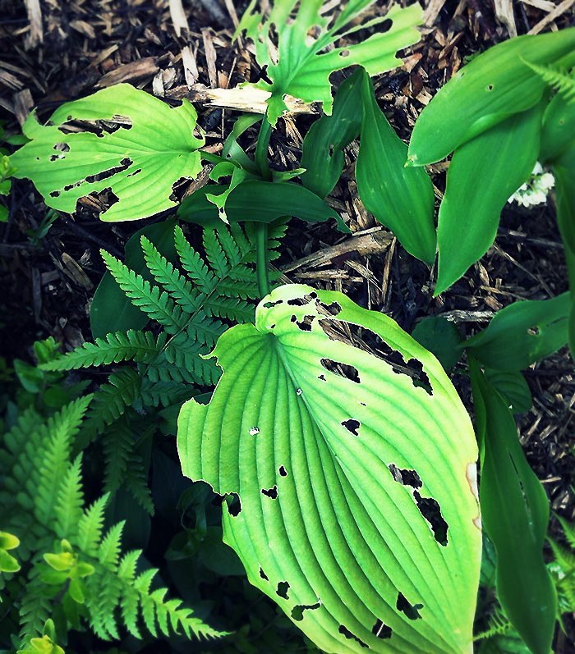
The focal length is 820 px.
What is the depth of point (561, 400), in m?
0.67
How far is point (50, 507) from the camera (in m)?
0.52
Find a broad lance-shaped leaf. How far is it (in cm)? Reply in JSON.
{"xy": [342, 475], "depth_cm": 53.8}
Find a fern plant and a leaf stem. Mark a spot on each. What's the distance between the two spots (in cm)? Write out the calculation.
Fern plant: pixel (175, 320), depth ~ 58.1 cm
Leaf stem: pixel (262, 226), depth ~ 59.4 cm
Gap across the image ~ 9.2 cm
Depth gap = 59.4 - 58.1 = 1.3 cm
Total distance = sqrt(gap across the image**2 + depth gap**2) = sqrt(9.2**2 + 1.3**2) = 9.3 cm
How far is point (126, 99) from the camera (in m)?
0.58
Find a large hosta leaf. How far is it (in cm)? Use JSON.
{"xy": [112, 153], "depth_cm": 58.2}
